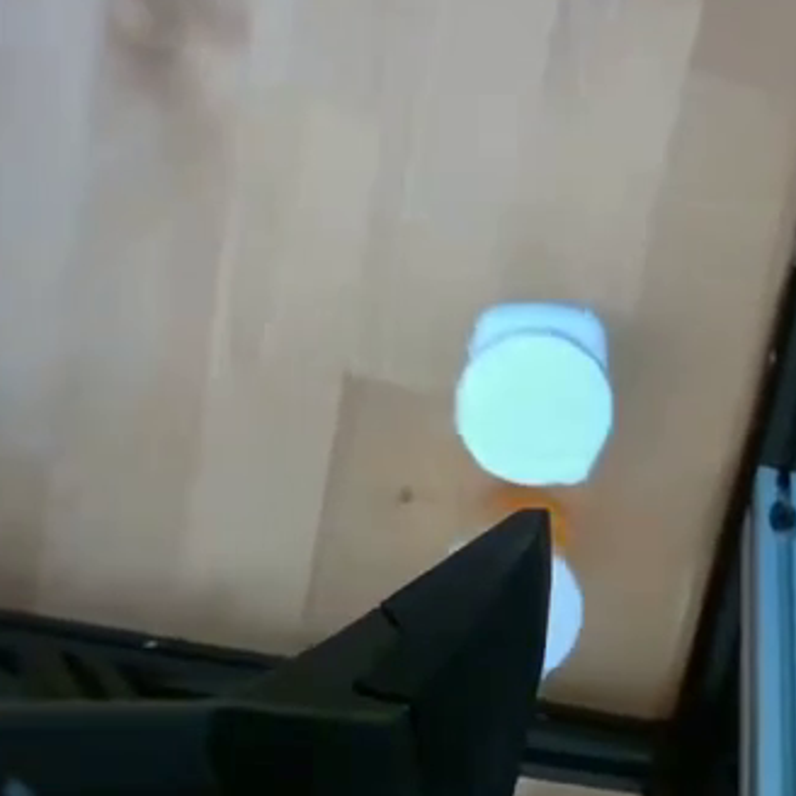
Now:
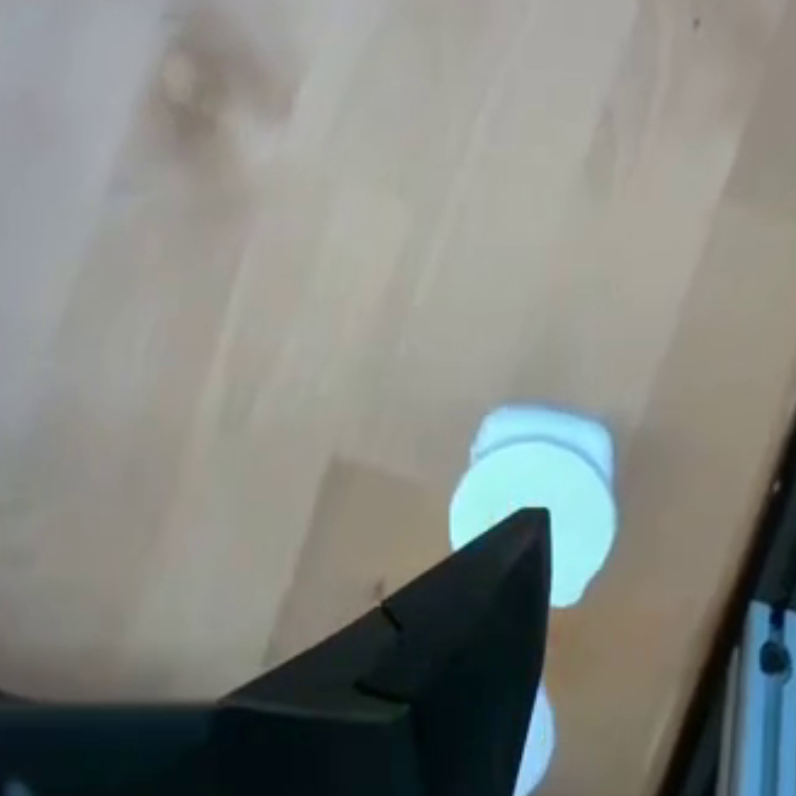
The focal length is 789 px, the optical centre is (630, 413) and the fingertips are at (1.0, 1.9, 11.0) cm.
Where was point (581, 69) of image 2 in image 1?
out of view
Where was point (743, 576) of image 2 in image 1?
[747, 445]
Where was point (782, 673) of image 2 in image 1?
[791, 530]
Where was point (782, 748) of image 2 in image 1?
out of view
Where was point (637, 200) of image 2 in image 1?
[603, 85]
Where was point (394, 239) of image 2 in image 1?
[367, 154]
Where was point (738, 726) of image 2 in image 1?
[755, 595]
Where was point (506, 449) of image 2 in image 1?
[502, 343]
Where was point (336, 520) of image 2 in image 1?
[355, 436]
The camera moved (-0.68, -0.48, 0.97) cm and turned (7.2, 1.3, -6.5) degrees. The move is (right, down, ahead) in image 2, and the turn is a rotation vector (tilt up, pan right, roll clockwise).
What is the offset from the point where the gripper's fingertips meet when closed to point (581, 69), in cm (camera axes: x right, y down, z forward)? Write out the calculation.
In image 1: out of view, so can't triangulate
Estimated depth ≈ 26.1 cm
Right of the camera = (x - centre x) · depth / focal length = (581 - 630) · 26.1 / 789 = -1.6 cm
Down from the camera = (y - centre y) · depth / focal length = (69 - 413) · 26.1 / 789 = -11.4 cm
From the fingertips = (right, down, depth) - fingertips = (-1.6, -11.4, 26.1) - (1.0, 1.9, 11.0) = (-2.6, -13.3, 15.1) cm
If I closed now, would that point be between the fingertips? no
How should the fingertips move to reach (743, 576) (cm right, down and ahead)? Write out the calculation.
In image 1: (747, 445)
Lens distortion: small
With the camera's turn undone = (747, 445) rotated by (-7.2, -1.3, 6.5) degrees = (720, 557)
Disparity in x = 720 - 743 = -23 px
Pixels from centre = 720 - 630 = 90 px
Depth = (focal length · move right - pixels from centre · move ahead) / disparity = (789 · (-0.68) - 90 · 0.97) / (-23) = (-536.52 - 87.3) / (-23) = -623.82 / (-23) = 27.1 cm
Right of the camera = (x - centre x) · depth / focal length = (743 - 630) · 27.1 / 789 = 3.9 cm
Down from the camera = (y - centre y) · depth / focal length = (576 - 413) · 27.1 / 789 = 5.6 cm
From the fingertips = (right, down, depth) - fingertips = (3.9, 5.6, 27.1) - (1.0, 1.9, 11.0) = (2.9, 3.7, 16.1) cm
If I closed now, would that point be between the fingertips? no
